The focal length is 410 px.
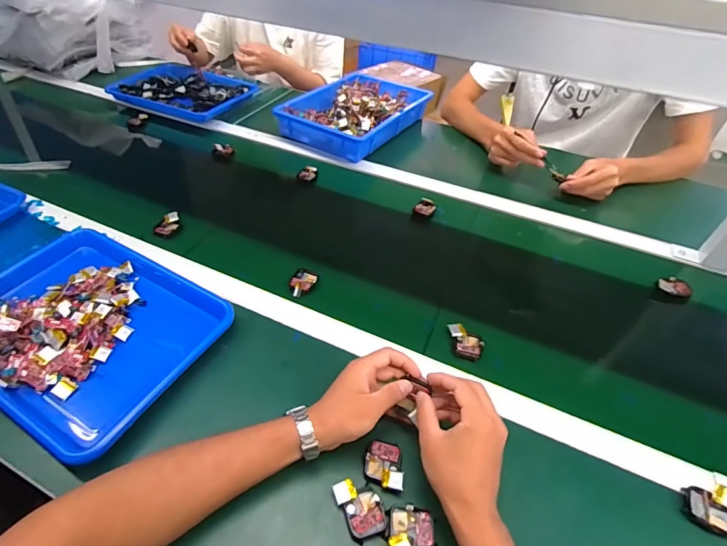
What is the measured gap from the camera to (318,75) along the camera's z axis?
121.4 cm

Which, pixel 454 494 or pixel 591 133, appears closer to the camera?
pixel 454 494

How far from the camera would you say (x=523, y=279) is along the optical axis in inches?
48.58

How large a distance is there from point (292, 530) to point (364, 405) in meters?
0.137

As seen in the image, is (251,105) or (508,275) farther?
(508,275)

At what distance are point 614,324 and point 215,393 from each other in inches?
41.27

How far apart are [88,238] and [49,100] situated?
879 mm

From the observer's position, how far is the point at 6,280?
1.782 feet

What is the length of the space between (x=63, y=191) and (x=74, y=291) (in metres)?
1.057

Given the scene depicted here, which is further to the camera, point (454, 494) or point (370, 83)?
point (370, 83)

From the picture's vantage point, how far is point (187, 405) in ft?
1.508

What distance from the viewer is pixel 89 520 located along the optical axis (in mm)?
318

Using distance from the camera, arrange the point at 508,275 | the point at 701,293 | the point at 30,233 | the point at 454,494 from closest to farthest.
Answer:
the point at 454,494, the point at 30,233, the point at 701,293, the point at 508,275

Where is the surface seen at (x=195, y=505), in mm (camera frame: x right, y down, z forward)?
(-152, 209, 361)

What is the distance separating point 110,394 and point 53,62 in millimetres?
1051

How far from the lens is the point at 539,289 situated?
1.223 meters

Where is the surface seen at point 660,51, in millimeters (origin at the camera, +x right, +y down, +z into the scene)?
(189, -141, 284)

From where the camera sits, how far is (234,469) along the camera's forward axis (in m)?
0.376

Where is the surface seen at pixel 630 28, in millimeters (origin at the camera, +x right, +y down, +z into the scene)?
(167, -154, 279)

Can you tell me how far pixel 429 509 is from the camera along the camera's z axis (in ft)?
1.379

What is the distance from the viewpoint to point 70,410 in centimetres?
44.4

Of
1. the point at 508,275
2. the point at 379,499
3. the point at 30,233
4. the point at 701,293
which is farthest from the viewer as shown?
the point at 508,275

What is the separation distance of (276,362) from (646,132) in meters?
1.086
